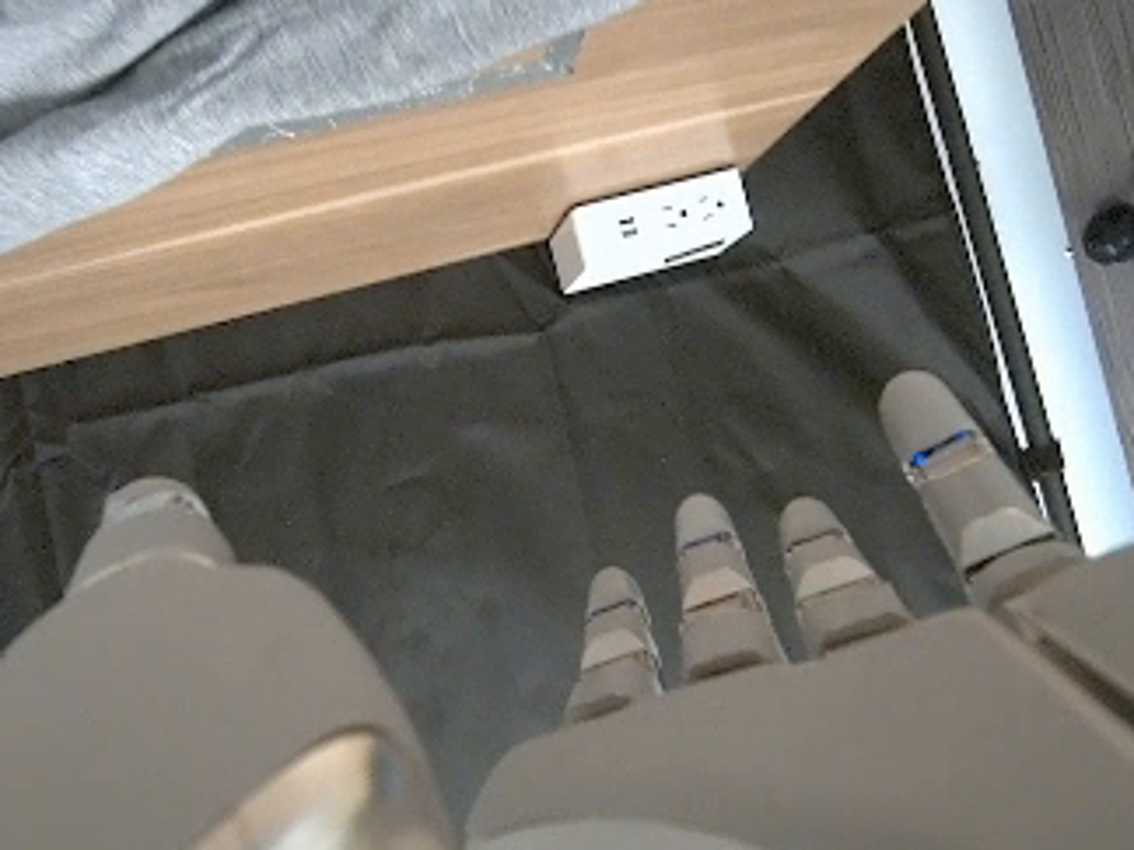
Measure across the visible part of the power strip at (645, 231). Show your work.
Real size: about 15.2 cm
Endpoints: (555, 254), (745, 206)
Size in the image = sqrt((745 - 555)^2 + (254 - 206)^2) = 196 px
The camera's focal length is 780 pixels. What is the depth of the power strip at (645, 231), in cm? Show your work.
Distance from the camera = focal length * real size / size in the image = 780 * 15.2 / 196 = 60.5 cm
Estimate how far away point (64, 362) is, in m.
0.58
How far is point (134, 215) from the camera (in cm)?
39.2
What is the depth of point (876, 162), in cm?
68.2
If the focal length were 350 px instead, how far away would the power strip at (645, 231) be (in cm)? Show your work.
Distance from the camera = focal length * real size / size in the image = 350 * 15.2 / 196 = 27.1 cm
